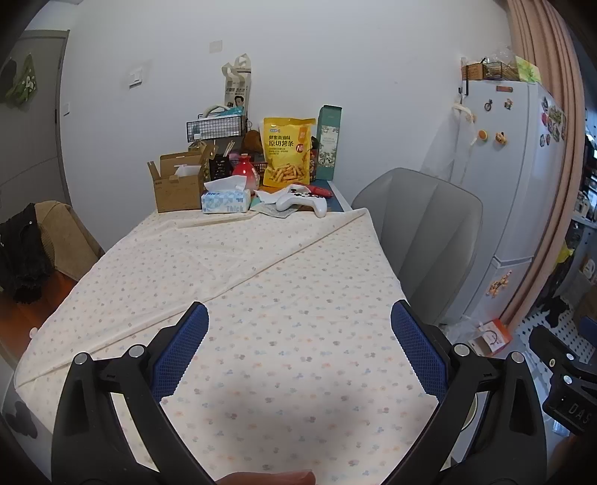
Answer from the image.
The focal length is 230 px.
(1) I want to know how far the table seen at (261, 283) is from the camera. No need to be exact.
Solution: 407mm.
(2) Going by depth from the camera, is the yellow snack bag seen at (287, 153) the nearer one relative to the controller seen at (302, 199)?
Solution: No.
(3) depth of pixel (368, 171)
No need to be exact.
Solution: 1107mm.
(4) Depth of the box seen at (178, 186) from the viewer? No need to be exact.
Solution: 635mm.
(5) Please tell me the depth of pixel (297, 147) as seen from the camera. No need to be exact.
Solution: 845mm.
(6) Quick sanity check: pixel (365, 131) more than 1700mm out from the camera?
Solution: No.
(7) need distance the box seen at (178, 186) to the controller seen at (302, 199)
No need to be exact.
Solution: 390mm.
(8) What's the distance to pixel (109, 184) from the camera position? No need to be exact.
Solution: 1052mm.
